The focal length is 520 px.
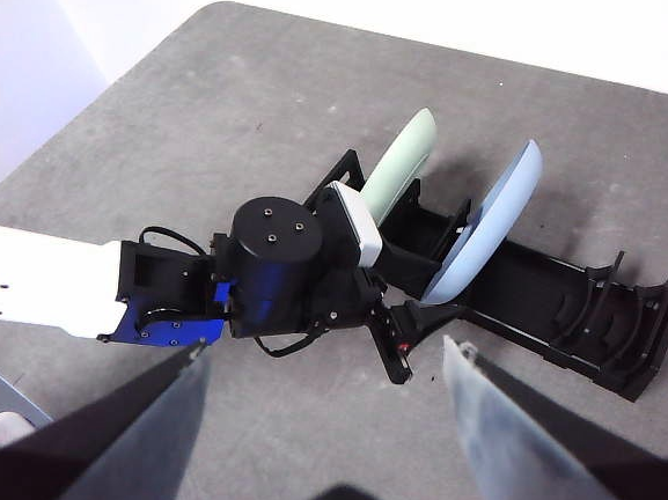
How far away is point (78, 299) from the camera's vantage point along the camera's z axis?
0.328m

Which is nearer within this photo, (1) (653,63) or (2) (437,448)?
(2) (437,448)

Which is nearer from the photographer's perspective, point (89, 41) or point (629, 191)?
point (629, 191)

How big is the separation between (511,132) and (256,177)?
371 millimetres

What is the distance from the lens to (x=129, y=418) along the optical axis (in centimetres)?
8.7

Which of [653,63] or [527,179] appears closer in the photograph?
[527,179]

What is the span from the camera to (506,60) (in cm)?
82.3

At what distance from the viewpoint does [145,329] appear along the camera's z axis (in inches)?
13.81

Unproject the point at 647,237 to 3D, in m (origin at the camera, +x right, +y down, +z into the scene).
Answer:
(0.366, -0.014, 0.610)

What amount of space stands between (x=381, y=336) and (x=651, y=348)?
26.9cm

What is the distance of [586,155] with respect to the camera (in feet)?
2.268

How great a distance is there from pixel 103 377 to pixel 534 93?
2.309 ft

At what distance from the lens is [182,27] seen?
1.044 metres

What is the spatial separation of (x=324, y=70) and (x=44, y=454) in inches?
34.99

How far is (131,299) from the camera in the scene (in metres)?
0.341

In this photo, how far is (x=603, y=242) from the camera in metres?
0.617

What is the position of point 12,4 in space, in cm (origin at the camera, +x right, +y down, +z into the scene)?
(-80.3, -61.5, 130.9)
